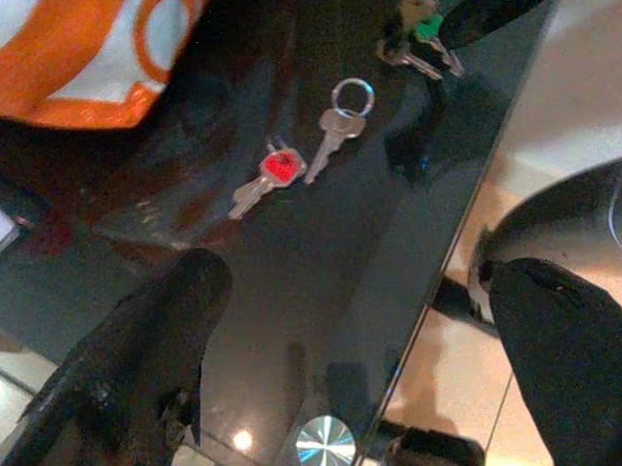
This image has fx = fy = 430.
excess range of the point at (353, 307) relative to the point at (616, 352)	183mm
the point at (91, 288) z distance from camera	260mm
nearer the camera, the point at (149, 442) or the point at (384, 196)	the point at (149, 442)
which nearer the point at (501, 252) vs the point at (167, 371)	the point at (167, 371)
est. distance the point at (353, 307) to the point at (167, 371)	185mm
